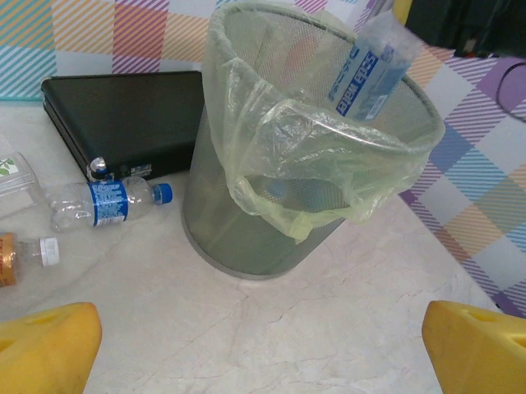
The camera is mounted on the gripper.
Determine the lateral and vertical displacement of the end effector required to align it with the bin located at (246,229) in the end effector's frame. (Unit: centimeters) The in-plane displacement from the gripper axis to the bin located at (246,229) amounts to 1.3 cm left and 12.2 cm down.
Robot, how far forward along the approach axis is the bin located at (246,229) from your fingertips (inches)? The forward distance from the fingertips along the gripper's pointing direction to the bin located at (246,229) is 9.8 in.
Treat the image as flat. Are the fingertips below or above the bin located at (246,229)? The fingertips appear below the bin located at (246,229) in the image.
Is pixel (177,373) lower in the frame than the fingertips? Yes.
